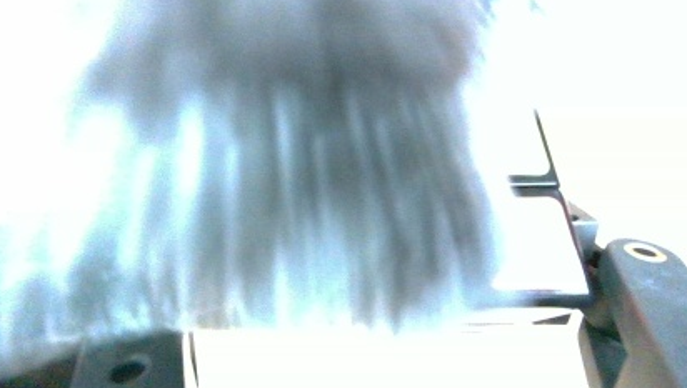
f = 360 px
Prompt: Quick one: depth of pixel (654, 265)?
Response: around 2.0 inches

Prompt: Judging from the image, how far is pixel (659, 282) from pixel (619, 257)?
Response: around 0.2 inches

Prompt: What's the distance to pixel (647, 290) from the camera position?
Response: around 1.8 inches

Prompt: Is pixel (619, 257) more than 1 inch from where the picture was taken? True or false?
Response: true

Prompt: Is pixel (659, 282) at less than 1 inch from the camera? True or false?
Response: false

